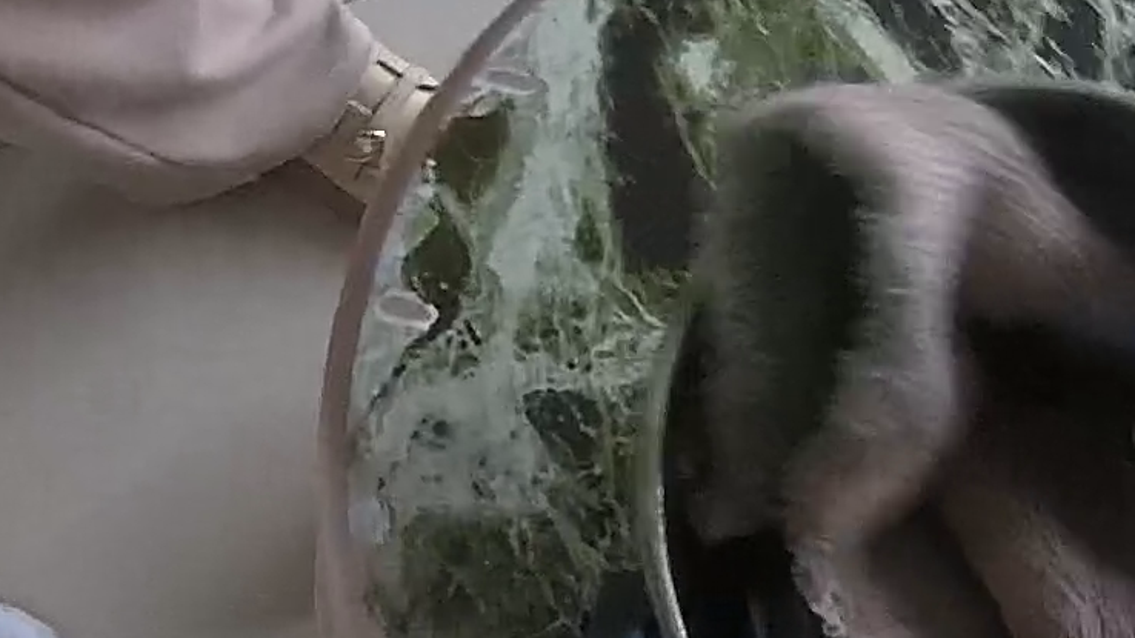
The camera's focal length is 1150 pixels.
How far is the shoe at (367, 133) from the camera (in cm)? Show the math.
Actual span: about 9.0 cm
Edges: (332, 183), (415, 66)
Span in the image = sqrt((415 - 332)^2 + (183 - 66)^2) = 143 px
Distance from the camera = focal length * actual span / span in the image = 1150 * 9.0 / 143 = 72.4 cm
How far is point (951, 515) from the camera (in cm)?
16.4
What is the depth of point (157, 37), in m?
0.509
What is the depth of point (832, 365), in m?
0.157
